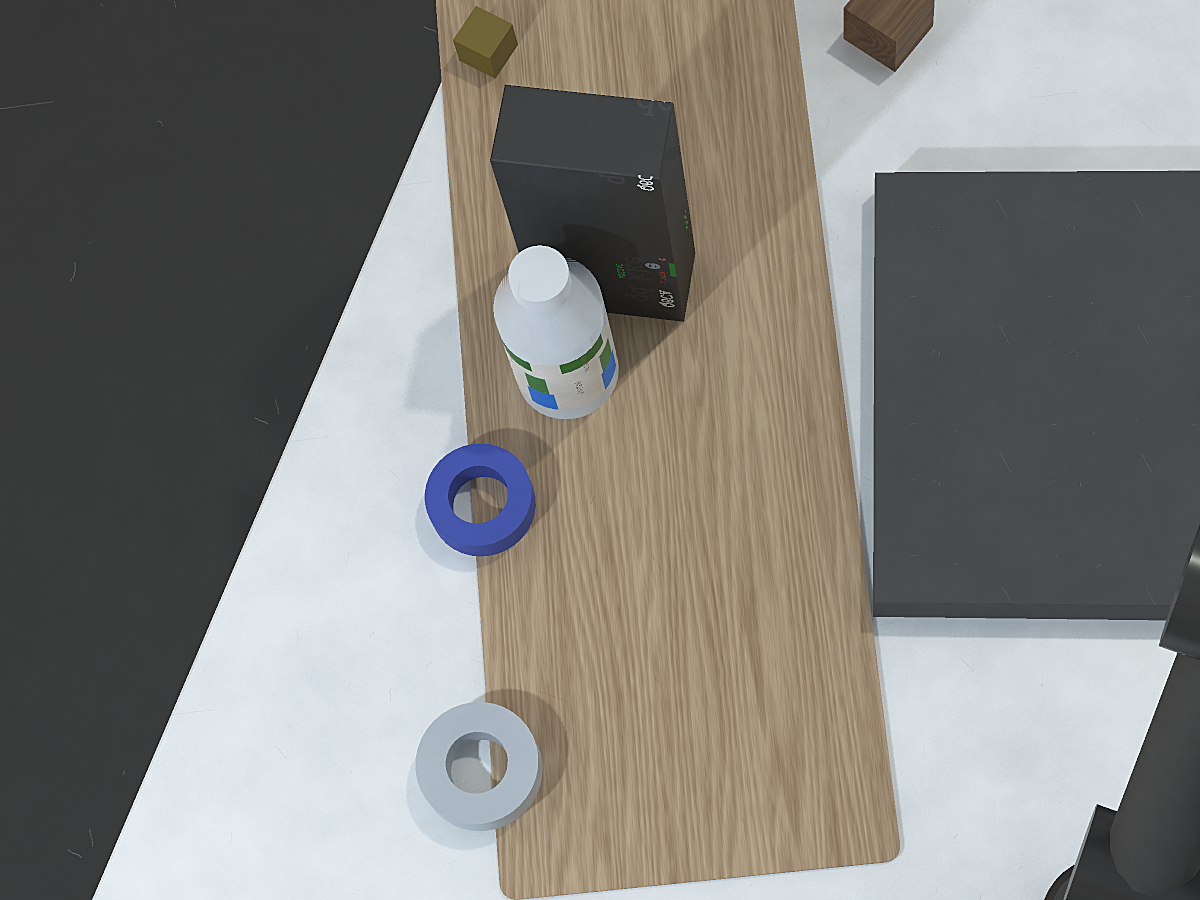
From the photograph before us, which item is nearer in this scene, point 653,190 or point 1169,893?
point 1169,893

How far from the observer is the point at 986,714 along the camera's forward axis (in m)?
1.289

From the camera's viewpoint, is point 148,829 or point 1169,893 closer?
point 1169,893

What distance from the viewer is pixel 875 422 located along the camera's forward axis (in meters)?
1.317

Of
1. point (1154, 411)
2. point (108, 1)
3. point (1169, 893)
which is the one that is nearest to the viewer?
point (1169, 893)

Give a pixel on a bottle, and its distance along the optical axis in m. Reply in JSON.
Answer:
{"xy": [556, 333], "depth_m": 1.263}

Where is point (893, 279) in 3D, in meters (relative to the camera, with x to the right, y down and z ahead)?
(0.156, -0.091, 1.342)

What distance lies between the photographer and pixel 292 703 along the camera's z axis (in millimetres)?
1325

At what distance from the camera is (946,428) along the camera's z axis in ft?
4.305

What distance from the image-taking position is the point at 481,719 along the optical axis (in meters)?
1.291

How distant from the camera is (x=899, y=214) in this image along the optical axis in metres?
1.354

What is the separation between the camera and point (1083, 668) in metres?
1.292

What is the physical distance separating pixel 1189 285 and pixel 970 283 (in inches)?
4.49

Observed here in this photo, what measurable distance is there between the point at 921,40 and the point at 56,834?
3.450 ft

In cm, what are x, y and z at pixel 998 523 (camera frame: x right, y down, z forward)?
(20.4, 3.8, 129.3)

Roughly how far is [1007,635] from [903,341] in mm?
163

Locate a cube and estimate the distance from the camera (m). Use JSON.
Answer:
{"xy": [485, 42], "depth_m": 1.412}

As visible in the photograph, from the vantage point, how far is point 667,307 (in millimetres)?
1355

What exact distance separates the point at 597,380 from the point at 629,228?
10.0 centimetres
